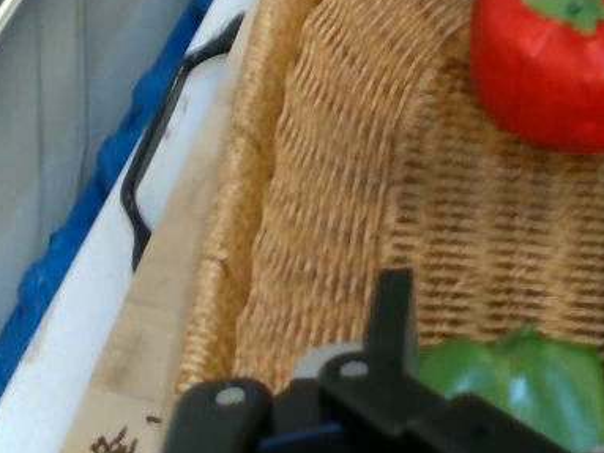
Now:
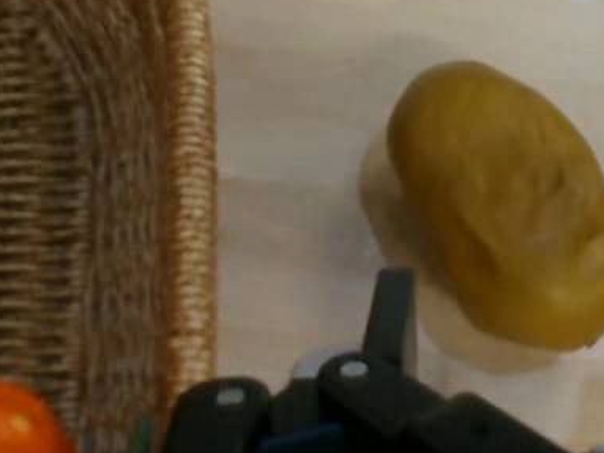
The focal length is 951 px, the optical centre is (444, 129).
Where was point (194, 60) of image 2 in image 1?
out of view
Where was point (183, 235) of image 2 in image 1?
out of view
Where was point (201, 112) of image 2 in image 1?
out of view
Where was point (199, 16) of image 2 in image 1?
out of view
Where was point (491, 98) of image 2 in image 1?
out of view
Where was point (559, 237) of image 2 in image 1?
out of view
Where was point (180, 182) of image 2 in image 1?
out of view
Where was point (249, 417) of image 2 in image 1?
on the gripper
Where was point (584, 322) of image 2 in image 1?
out of view
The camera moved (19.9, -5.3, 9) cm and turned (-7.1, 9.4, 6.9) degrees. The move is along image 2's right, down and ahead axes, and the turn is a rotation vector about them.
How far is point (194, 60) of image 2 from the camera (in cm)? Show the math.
Match in image 1: out of view, so can't triangulate
Estimated depth ~ 24.5 cm
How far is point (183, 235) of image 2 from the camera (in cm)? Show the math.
Match in image 1: out of view, so can't triangulate
Estimated depth ~ 22.6 cm
